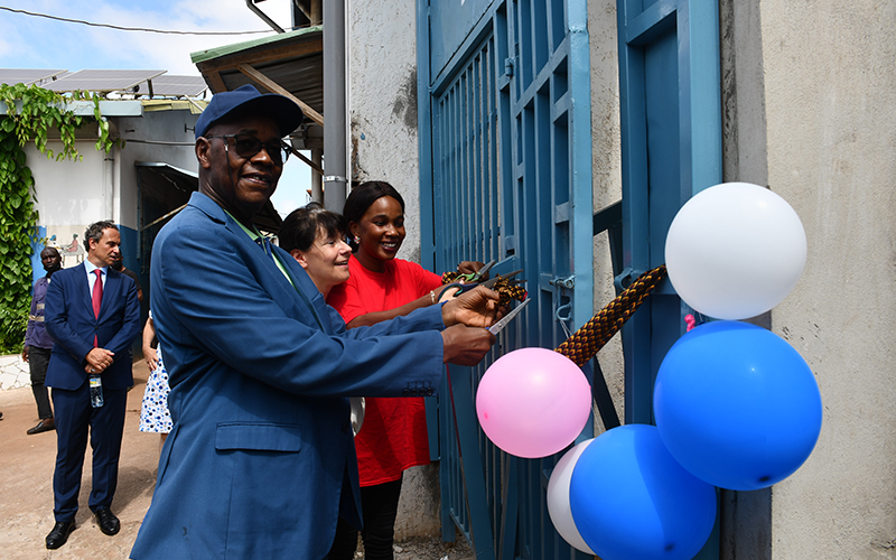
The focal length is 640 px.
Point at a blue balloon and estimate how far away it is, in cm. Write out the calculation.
Position in the image: (736, 404)
Opposite edges: (678, 342), (796, 467)
Size in the image = sqrt((796 - 678)^2 + (467 - 342)^2) = 172 px
Actual size: about 24.3 cm
Depth = focal length * actual size / size in the image = 640 * 24.3 / 172 = 90.4 cm
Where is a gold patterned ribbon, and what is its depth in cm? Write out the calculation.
Position in the image: (609, 318)
Opposite edges: (568, 357), (664, 267)
Size in the image = sqrt((664 - 568)^2 + (357 - 267)^2) = 132 px
Actual size: about 25.2 cm
Depth = focal length * actual size / size in the image = 640 * 25.2 / 132 = 122.2 cm
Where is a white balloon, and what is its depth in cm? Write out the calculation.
Position in the image: (735, 251)
Opposite edges: (670, 280), (801, 222)
Size in the image = sqrt((801 - 670)^2 + (280 - 222)^2) = 143 px
Actual size: about 20.9 cm
Depth = focal length * actual size / size in the image = 640 * 20.9 / 143 = 93.5 cm
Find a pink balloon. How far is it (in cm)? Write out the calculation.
Position in the image: (533, 402)
Opposite edges: (477, 414), (590, 389)
Size in the image = sqrt((590 - 477)^2 + (414 - 389)^2) = 116 px
Actual size: about 21.2 cm
Depth = focal length * actual size / size in the image = 640 * 21.2 / 116 = 117.0 cm
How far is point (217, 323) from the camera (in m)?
1.16
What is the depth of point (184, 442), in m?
1.22
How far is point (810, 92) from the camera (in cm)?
109.7
